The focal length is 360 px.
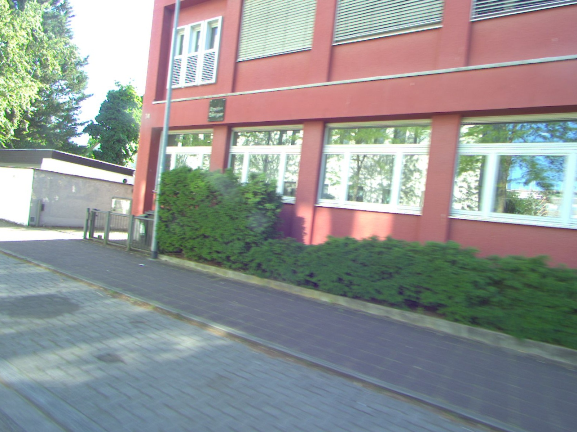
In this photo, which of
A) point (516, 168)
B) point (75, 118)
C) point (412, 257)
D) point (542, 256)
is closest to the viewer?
point (412, 257)

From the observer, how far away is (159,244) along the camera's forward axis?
869 centimetres

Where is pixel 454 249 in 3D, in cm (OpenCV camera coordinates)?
(261, 50, 550)

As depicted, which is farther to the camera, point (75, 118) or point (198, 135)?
point (75, 118)

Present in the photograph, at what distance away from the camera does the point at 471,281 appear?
16.5ft

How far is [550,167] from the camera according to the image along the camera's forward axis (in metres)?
10.2

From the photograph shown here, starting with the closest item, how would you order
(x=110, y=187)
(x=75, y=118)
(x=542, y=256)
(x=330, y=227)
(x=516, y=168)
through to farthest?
(x=542, y=256) → (x=330, y=227) → (x=516, y=168) → (x=110, y=187) → (x=75, y=118)

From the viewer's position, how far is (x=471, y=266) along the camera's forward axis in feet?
17.0

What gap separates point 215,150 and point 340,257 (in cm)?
568

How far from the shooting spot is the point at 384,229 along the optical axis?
757 centimetres

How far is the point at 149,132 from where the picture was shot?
11.6m

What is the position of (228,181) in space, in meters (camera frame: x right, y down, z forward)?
(-1.30, -0.72, 7.86)

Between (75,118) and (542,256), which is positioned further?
(75,118)

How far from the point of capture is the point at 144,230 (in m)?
10.9

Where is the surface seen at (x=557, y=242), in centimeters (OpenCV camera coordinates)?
(461, 44, 594)

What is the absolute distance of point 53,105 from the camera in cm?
2445

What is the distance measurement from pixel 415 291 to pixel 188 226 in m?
5.15

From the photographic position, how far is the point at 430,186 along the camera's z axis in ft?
23.0

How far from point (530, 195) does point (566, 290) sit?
24.4 ft

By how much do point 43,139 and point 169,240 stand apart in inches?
862

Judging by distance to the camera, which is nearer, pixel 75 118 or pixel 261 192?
pixel 261 192

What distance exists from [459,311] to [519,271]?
1.00m

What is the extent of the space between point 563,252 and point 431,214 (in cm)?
221
